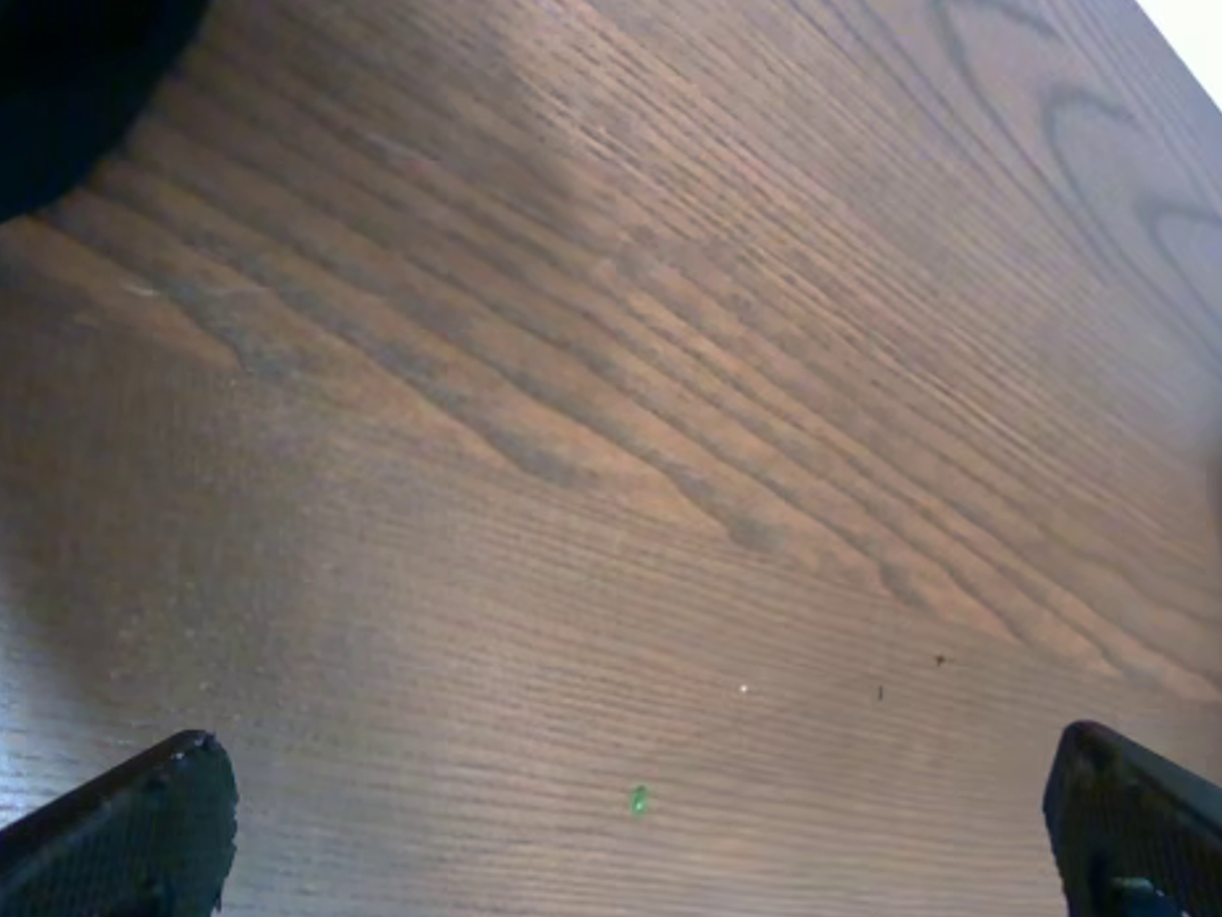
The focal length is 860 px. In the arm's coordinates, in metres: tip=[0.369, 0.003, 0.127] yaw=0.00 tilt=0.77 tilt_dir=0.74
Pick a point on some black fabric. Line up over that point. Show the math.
Black fabric: pixel (17, 61)
Going straight down, the gripper lands at: (286, 618)
Error right in the picture ≈ -0.058 m
Error up in the picture ≈ 0.110 m
Picture right, in the arm's axes = (cos(yaw), sin(yaw)) = (cos(0.00), sin(0.00)) = (1.000, 0.000)
Picture up, in the arm's axes = (-sin(yaw), cos(yaw)) = (0.000, 1.000)
Move = error right · picture right + error up · picture up = -0.058 · (1.000, 0.000) + 0.110 · (0.000, 1.000) = (-0.058, 0.110) m
New position = tip + move = (0.369, 0.003) + (-0.058, 0.110) = (0.311, 0.113) m
Length of the move = √((-0.058)² + 0.110²) = 0.124 m
Lined up to begin with (within 0.02 m)? 0.124 ≥ 0.02, so no
